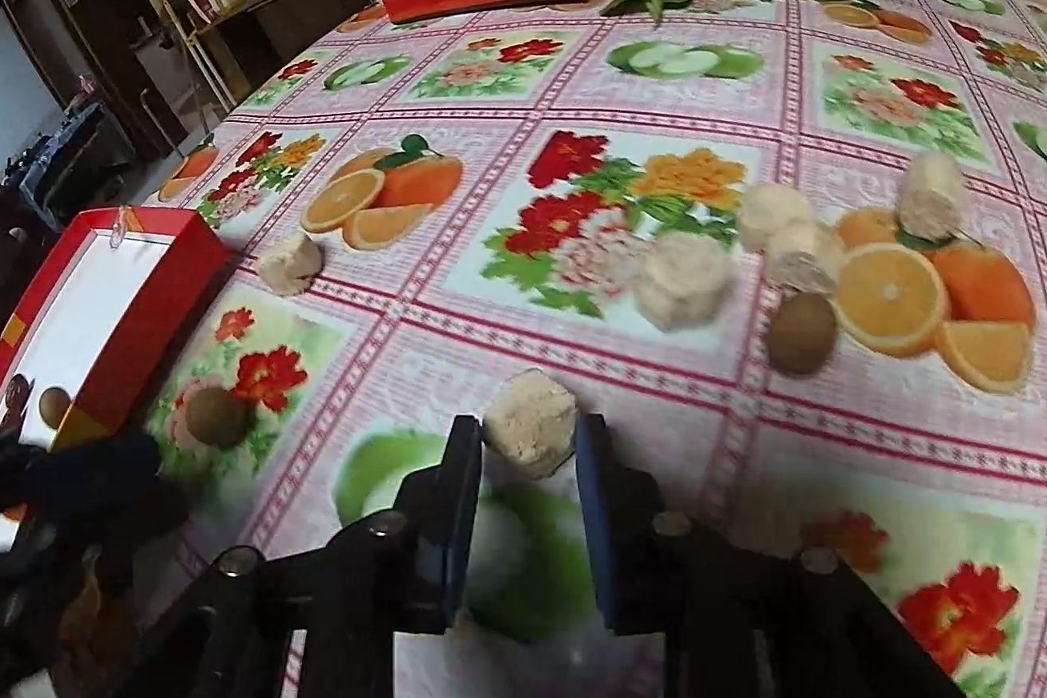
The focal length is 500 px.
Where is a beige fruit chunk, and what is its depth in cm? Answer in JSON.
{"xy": [683, 280], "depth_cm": 12.9}
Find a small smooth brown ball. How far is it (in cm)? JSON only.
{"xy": [803, 324], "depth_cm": 11.0}
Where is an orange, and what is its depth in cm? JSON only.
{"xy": [892, 302], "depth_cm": 12.3}
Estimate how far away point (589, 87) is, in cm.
23.0
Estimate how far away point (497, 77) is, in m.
0.27
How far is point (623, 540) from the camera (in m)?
0.07
